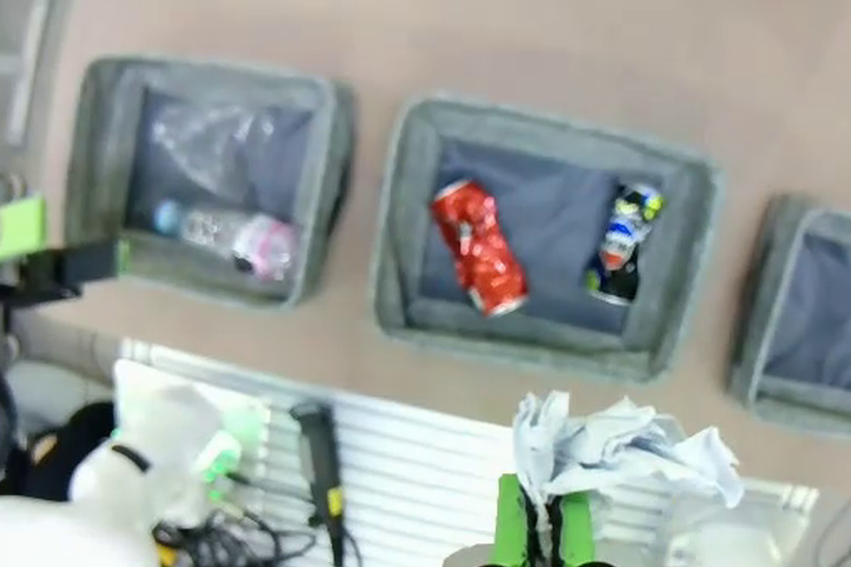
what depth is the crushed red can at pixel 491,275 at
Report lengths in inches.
21.9
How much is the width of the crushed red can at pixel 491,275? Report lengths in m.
0.048
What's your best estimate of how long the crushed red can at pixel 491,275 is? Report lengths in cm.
12.7
